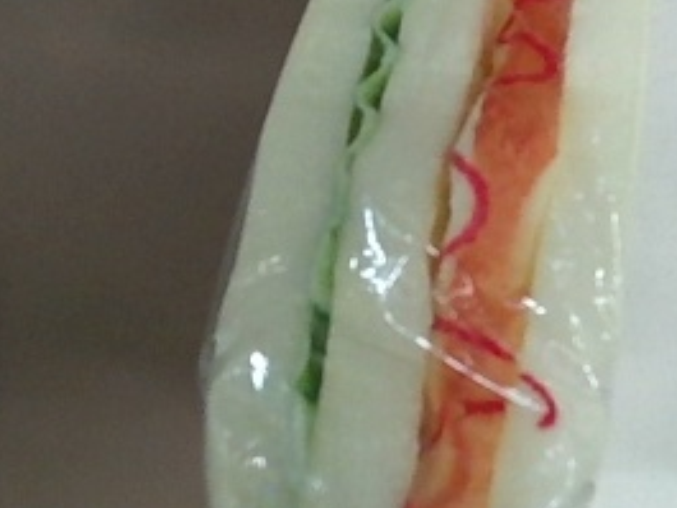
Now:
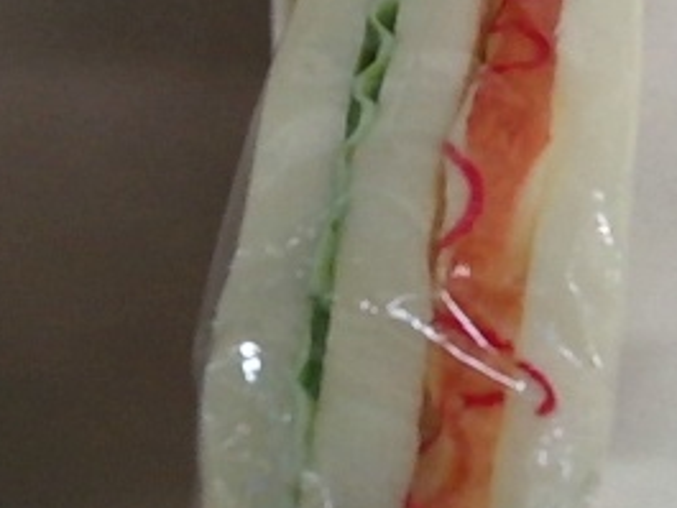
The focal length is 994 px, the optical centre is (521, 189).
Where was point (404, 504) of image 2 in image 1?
moved
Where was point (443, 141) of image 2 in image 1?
moved
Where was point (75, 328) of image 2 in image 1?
[242, 170]
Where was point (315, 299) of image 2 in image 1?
moved
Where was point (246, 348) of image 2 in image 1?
moved
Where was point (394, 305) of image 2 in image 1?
moved
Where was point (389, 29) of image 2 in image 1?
moved
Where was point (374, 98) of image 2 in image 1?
moved
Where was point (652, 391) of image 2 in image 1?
out of view
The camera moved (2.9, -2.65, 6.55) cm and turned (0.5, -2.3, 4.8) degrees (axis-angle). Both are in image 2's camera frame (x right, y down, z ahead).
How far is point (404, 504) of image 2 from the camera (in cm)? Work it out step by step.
Match in image 1: it moved, so can't triangulate
Depth: about 10.2 cm
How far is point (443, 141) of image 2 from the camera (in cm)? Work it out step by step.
Match in image 1: it moved, so can't triangulate
Depth: about 11.9 cm
